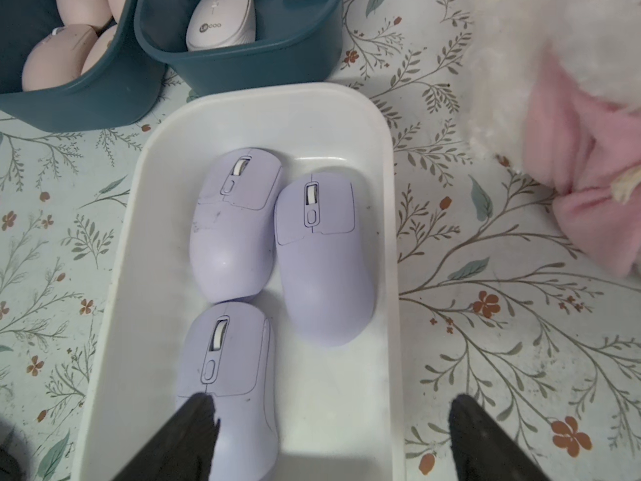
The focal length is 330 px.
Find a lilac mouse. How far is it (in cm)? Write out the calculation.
Position in the image: (232, 223)
Edge pixels: (226, 300), (243, 149)
Span in the image = √((243 - 226)² + (300 - 149)²) = 152 px
Actual span ≈ 10.6 cm
Depth = focal length × actual span / span in the image = 330 × 10.6 / 152 = 23.0 cm
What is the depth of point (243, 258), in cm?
22.2
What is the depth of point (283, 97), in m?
0.226
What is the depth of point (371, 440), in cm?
20.2
